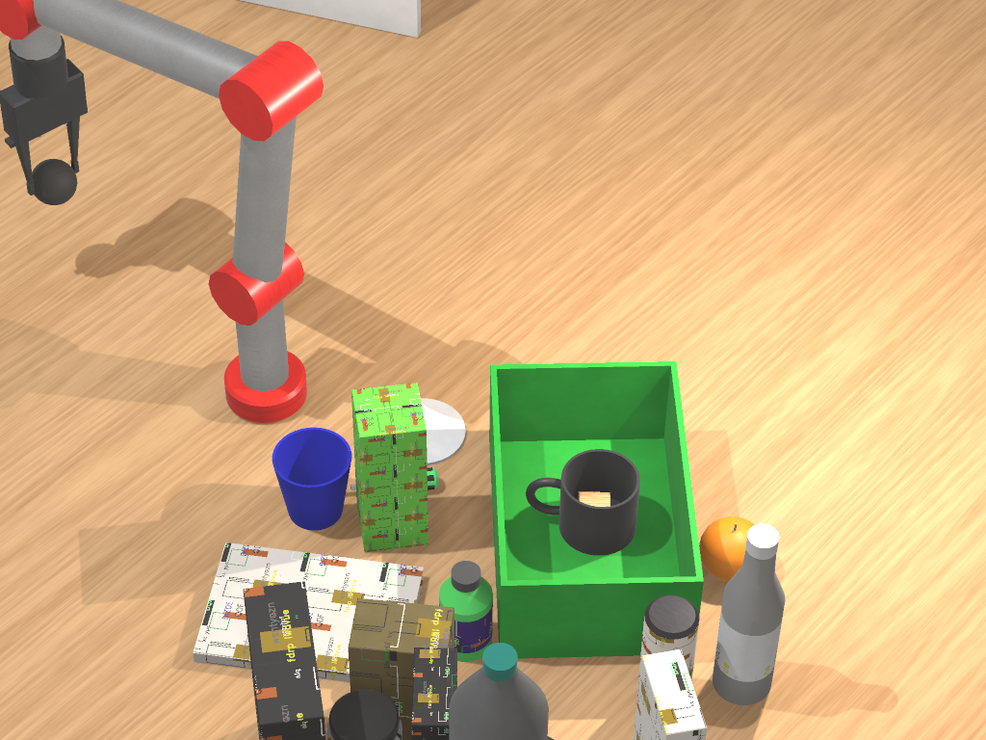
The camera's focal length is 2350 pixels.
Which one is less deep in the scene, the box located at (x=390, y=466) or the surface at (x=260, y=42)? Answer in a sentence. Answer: The closer one is the box located at (x=390, y=466).
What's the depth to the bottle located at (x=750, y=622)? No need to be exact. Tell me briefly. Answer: Close to 226 centimetres.
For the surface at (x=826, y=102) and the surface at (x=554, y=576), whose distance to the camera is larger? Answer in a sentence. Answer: The surface at (x=826, y=102) is the more distant one.
